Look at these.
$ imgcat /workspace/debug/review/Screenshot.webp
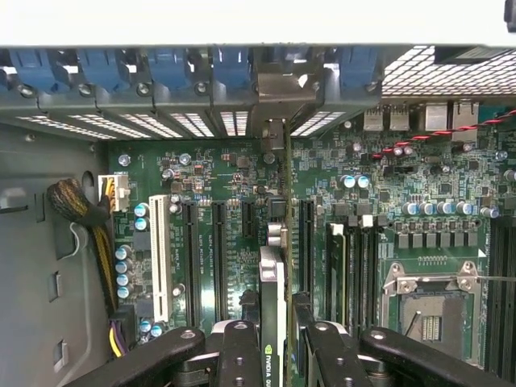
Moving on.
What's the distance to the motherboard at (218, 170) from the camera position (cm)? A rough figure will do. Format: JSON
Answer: {"value_cm": 22}
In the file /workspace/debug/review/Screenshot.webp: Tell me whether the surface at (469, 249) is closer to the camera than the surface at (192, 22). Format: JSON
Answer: {"value": false}
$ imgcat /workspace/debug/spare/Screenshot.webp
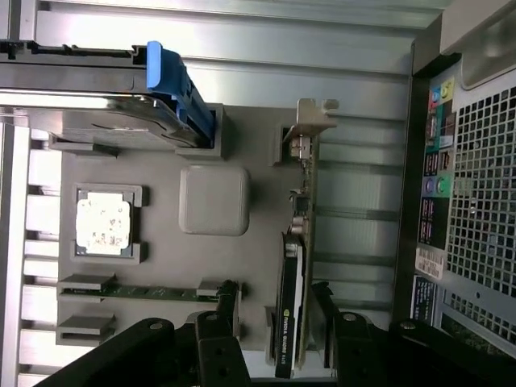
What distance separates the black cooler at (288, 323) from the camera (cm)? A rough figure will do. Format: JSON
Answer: {"value_cm": 20}
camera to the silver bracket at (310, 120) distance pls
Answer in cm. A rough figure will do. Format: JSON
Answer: {"value_cm": 15}
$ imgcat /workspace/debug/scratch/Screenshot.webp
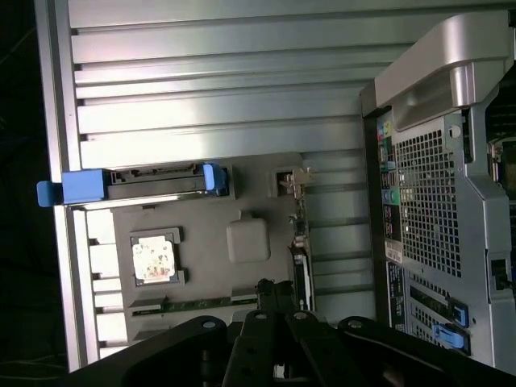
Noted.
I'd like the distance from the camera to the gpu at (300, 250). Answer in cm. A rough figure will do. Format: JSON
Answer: {"value_cm": 30}
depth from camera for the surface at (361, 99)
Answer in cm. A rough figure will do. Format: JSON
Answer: {"value_cm": 35}
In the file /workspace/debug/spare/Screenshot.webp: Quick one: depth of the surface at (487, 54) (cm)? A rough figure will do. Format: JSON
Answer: {"value_cm": 20}
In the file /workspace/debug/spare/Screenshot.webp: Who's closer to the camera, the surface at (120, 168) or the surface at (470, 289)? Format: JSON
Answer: {"value": "surface at (470, 289)"}
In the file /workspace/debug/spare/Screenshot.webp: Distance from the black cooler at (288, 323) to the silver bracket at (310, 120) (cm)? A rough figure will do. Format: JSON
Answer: {"value_cm": 13}
